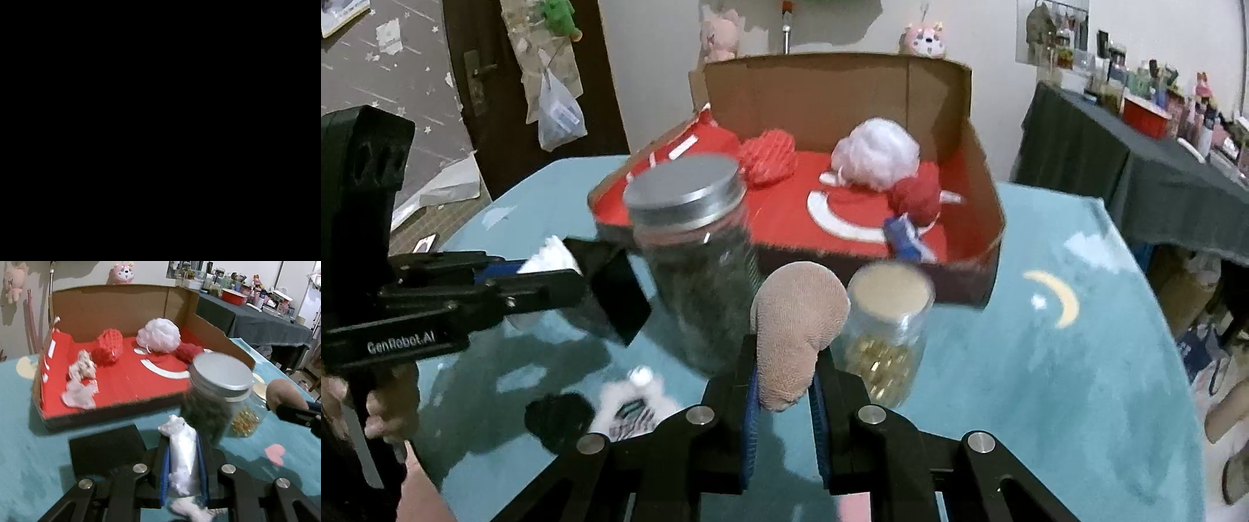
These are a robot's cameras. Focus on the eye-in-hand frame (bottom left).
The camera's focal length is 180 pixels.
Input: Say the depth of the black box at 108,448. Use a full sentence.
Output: The camera's distance to the black box at 108,448 comes out to 5.7 inches.
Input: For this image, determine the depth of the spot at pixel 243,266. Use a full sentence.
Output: From the lens, the spot at pixel 243,266 is about 48.8 inches away.
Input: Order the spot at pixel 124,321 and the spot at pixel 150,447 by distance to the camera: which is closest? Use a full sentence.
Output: Checking the spot at pixel 124,321 against the spot at pixel 150,447, the one with less depth is the spot at pixel 150,447.
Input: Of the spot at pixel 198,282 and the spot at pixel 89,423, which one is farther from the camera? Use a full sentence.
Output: Of the spot at pixel 89,423 and the spot at pixel 198,282, the one with the larger depth is the spot at pixel 198,282.
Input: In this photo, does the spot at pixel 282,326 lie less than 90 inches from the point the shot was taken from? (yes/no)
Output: yes
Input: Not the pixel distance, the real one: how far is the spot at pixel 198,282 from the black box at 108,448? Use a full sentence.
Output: In the real scene, the spot at pixel 198,282 and the black box at 108,448 are separated by 53.6 inches, point to point.
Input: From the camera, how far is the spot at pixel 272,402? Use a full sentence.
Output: Relative to the camera, the spot at pixel 272,402 sits at a depth of 6.4 inches.
